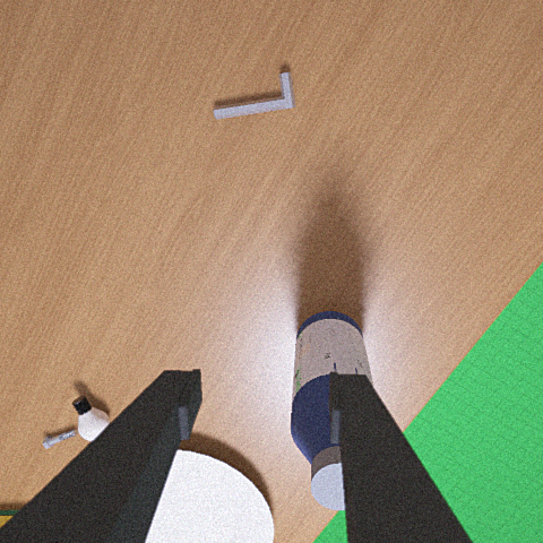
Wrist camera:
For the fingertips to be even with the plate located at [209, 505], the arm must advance 9.7 inches.
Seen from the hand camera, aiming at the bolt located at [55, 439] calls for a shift down.
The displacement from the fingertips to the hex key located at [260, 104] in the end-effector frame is 0.9 inches left, 2.6 inches up and 9.5 inches forward.
